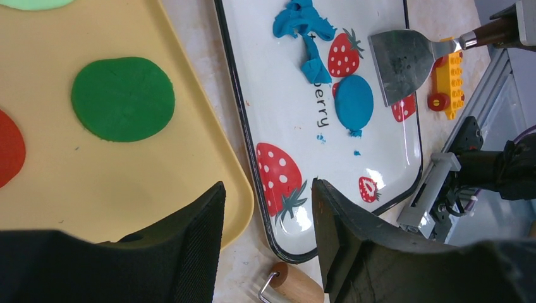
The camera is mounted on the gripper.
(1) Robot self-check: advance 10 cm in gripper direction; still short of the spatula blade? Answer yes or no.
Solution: yes
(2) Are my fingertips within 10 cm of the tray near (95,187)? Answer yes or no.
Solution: no
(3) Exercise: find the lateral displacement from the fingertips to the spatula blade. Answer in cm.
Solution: right 16.2
